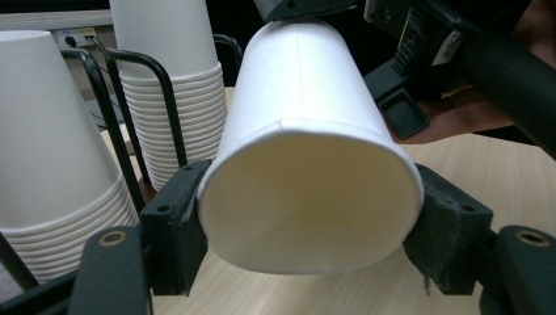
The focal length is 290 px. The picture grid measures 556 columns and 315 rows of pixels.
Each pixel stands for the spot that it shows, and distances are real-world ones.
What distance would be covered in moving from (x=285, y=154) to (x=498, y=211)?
0.26 m

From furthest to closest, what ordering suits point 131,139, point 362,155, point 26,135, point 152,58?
1. point 131,139
2. point 152,58
3. point 26,135
4. point 362,155

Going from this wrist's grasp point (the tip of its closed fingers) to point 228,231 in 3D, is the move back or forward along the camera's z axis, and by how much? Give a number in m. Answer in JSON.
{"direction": "back", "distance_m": 0.035}

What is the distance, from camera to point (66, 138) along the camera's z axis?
0.481 feet

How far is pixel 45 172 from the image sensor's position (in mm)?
143

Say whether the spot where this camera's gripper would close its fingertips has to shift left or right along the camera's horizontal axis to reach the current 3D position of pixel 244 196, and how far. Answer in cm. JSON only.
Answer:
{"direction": "left", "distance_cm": 1.8}

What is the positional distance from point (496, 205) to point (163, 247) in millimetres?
278

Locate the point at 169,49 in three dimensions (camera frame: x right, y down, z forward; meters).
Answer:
(-0.070, -0.070, 0.184)

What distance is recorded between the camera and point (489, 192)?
10.17 inches

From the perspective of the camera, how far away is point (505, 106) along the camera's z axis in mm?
134

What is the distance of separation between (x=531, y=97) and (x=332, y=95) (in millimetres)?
112

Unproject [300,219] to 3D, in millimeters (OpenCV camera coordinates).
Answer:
(6, 17, 77)

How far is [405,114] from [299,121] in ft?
0.43

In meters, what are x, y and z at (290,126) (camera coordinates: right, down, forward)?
(0.002, -0.006, 0.057)

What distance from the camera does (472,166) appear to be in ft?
0.97

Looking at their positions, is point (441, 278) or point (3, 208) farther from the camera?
point (3, 208)

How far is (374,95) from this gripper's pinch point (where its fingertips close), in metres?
0.09

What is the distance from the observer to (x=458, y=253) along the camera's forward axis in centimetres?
6.4

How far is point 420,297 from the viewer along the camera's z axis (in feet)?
0.56

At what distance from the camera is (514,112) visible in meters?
0.13

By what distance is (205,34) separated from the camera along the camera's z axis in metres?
0.20

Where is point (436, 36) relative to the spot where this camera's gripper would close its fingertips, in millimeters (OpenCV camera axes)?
(71, -70, 31)

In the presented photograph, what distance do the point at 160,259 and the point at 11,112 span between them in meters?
0.12

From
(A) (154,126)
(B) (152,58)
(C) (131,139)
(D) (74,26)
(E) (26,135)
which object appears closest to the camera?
(E) (26,135)

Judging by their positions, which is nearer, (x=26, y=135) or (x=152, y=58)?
(x=26, y=135)

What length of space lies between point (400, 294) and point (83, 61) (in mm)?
224

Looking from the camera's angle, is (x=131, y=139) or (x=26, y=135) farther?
(x=131, y=139)
